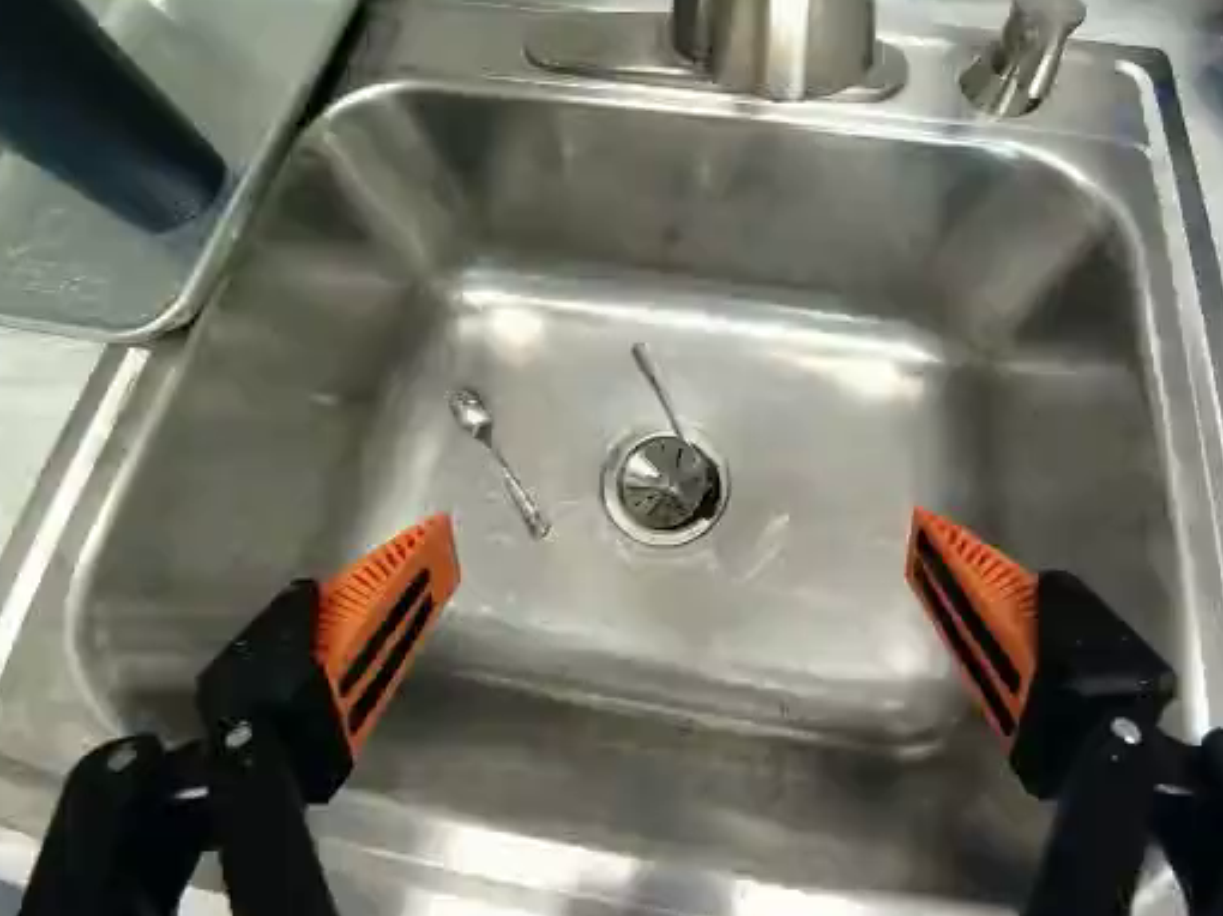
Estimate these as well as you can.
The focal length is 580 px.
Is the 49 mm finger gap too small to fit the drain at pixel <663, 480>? yes
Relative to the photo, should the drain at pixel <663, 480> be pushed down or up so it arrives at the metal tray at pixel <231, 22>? up
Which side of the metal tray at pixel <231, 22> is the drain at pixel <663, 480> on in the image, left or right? right
